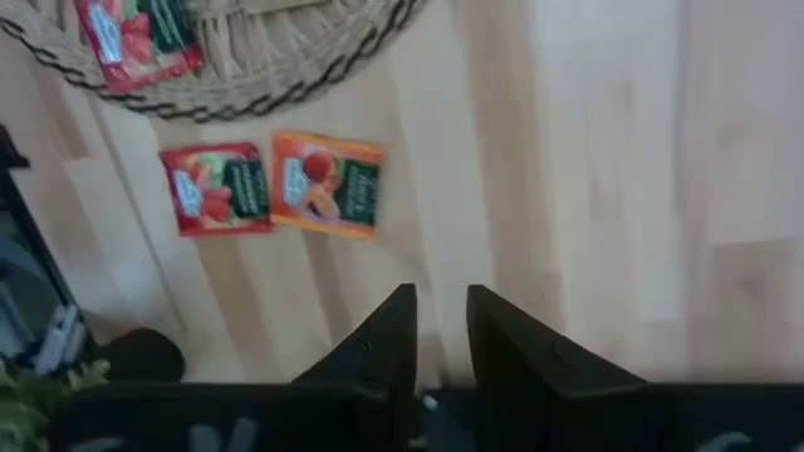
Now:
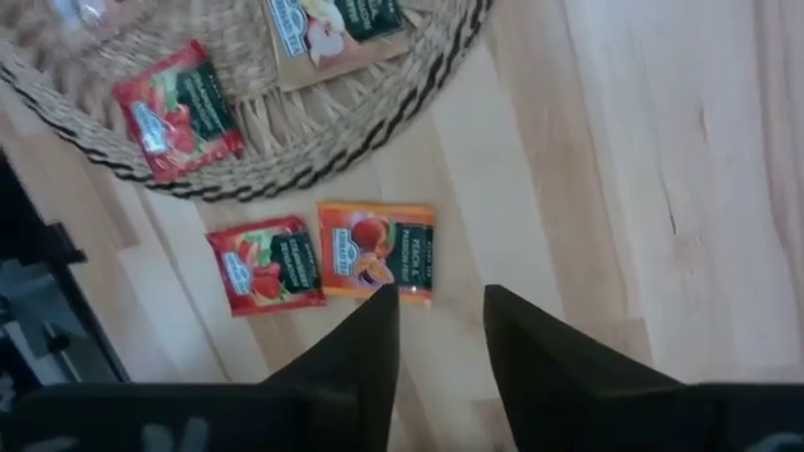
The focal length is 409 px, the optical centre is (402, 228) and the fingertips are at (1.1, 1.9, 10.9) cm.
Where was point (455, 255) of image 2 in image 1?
[399, 196]
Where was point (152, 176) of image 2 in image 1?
[106, 85]
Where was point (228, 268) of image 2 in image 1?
[178, 187]
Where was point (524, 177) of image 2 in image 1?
[468, 128]
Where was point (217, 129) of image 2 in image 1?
[177, 44]
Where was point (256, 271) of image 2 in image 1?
[207, 194]
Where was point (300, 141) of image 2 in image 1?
[260, 66]
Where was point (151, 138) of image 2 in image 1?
[107, 45]
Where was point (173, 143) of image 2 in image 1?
[130, 53]
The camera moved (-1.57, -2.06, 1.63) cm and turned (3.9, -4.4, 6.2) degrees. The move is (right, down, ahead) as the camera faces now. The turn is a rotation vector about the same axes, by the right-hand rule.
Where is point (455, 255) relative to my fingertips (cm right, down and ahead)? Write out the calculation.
In image 1: (399, 196)
Lens distortion: small
Without the rotation = (399, 196) rotated by (-3.9, 4.4, -6.2) degrees = (428, 223)
Disparity in y = 223 - 255 = -32 px
Pixels from centre = 223 - 228 = -5 px
Depth = (focal length * move down - pixels from centre * move ahead) / disparity = (409 * (-2.06) - (-5) * 1.63) / (-32) = (-842.54 - (-8.15)) / (-32) = -834.39 / (-32) = 26.1 cm
Right of the camera = (x - centre x) * depth / focal length = (455 - 402) * 26.1 / 409 = 3.4 cm
Down from the camera = (y - centre y) * depth / focal length = (255 - 228) * 26.1 / 409 = 1.7 cm
From the fingertips = (right, down, depth) - fingertips = (3.4, 1.7, 26.1) - (1.1, 1.9, 10.9) = (2.3, -0.2, 15.2) cm
Would the fingertips close on that exact spot? no
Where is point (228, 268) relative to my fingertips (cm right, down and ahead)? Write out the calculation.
In image 1: (178, 187)
Lens distortion: small
Without the rotation = (178, 187) rotated by (-3.9, 4.4, -6.2) degrees = (216, 238)
Disparity in y = 238 - 268 = -30 px
Pixels from centre = 238 - 228 = 10 px
Depth = (focal length * move down - pixels from centre * move ahead) / disparity = (409 * (-2.06) - 10 * 1.63) / (-30) = (-842.54 - 16.3) / (-30) = -858.84 / (-30) = 28.6 cm
Right of the camera = (x - centre x) * depth / focal length = (228 - 402) * 28.6 / 409 = -12.2 cm
Down from the camera = (y - centre y) * depth / focal length = (268 - 228) * 28.6 / 409 = 2.8 cm
From the fingertips = (right, down, depth) - fingertips = (-12.2, 2.8, 28.6) - (1.1, 1.9, 10.9) = (-13.3, 0.9, 17.7) cm
Would the fingertips close on that exact spot? no
